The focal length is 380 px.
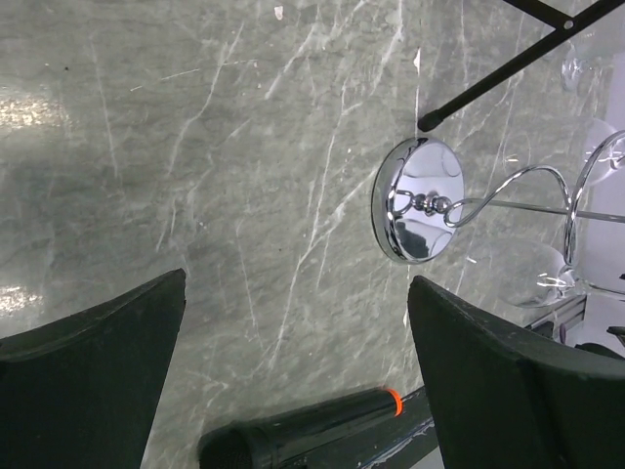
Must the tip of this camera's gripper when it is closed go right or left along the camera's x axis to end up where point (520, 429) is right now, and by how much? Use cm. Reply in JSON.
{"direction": "right", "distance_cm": 4.5}

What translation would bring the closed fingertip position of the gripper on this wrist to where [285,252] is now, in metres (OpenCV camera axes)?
(-0.018, -0.003, 0.203)

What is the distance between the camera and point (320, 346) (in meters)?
0.40

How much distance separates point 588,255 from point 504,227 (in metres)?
0.42

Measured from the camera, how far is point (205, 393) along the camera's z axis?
0.33 meters

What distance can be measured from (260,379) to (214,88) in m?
0.26

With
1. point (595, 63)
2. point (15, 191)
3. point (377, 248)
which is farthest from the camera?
point (595, 63)

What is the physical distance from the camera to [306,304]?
37.9 cm

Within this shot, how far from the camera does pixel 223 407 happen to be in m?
0.34

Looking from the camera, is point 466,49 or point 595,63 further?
point 595,63

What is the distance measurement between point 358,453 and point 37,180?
447 millimetres

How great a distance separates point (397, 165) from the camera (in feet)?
1.35

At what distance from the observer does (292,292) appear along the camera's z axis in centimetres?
36.6

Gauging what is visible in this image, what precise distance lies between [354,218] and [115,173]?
0.23 meters

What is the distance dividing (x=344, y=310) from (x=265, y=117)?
0.705 feet

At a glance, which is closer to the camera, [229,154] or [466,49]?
[229,154]

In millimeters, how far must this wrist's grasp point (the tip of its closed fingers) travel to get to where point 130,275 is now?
177

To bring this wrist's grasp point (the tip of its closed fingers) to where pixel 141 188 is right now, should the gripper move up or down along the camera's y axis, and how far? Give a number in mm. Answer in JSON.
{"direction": "up", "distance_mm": 52}

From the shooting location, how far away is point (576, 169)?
0.72 meters

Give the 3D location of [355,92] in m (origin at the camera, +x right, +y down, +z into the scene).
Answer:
(0.043, -0.140, 0.369)

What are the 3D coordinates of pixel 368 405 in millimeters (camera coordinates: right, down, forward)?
(65, 190, 430)

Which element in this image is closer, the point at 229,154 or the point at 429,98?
the point at 229,154

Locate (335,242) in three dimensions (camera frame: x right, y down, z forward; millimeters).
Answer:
(24, 6, 388)

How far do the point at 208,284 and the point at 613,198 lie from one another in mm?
884

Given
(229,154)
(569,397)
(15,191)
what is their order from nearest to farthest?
(569,397) → (15,191) → (229,154)

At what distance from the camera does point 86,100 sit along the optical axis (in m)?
0.24

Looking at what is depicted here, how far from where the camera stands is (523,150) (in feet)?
1.93
